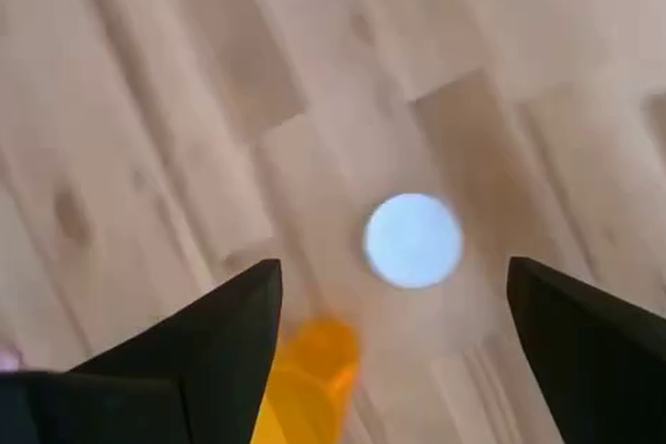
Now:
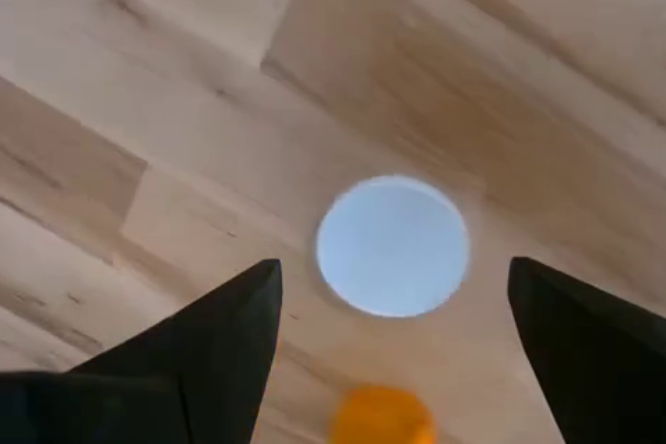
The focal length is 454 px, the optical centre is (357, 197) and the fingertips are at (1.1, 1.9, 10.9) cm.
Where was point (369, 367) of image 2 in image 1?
[343, 306]
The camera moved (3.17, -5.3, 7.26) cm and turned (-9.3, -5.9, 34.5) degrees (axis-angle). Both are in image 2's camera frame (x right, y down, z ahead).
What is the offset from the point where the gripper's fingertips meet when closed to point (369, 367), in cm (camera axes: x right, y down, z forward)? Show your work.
Same point in image 1: (343, 306)
Lens distortion: small
Without the rotation = (343, 306) rotated by (9.3, 5.9, -34.5) degrees = (429, 211)
Disparity in y = 211 - 367 = -156 px
Pixels from centre = 211 - 197 = 14 px
Depth = (focal length · move down - pixels from centre · move ahead) / disparity = (454 · (-5.3) - 14 · 7.26) / (-156) = (-2406.2 - 101.64) / (-156) = -2507.84 / (-156) = 16.1 cm
Right of the camera = (x - centre x) · depth / focal length = (369 - 357) · 16.1 / 454 = 0.4 cm
Down from the camera = (y - centre y) · depth / focal length = (367 - 197) · 16.1 / 454 = 6.0 cm
Offset = (right, down, depth) - fingertips = (0.4, 6.0, 16.1) - (1.1, 1.9, 10.9) = (-0.7, 4.1, 5.2) cm
Between the fingers? no
